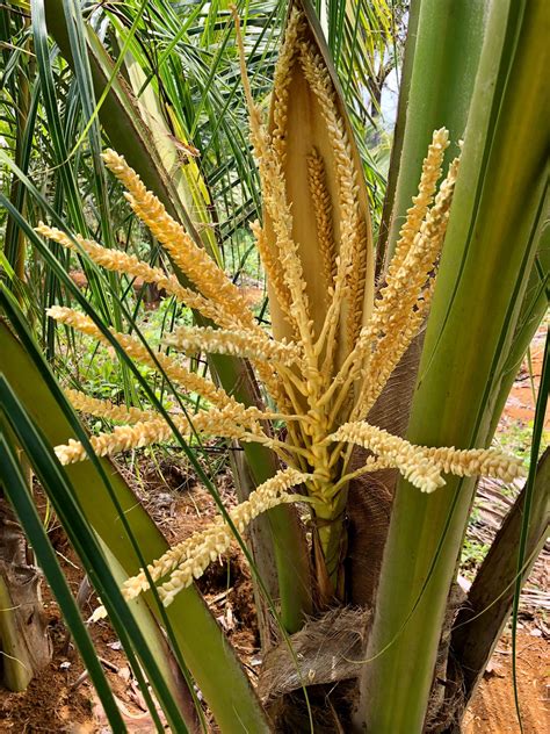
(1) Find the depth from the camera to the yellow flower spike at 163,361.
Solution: 1.22 m.
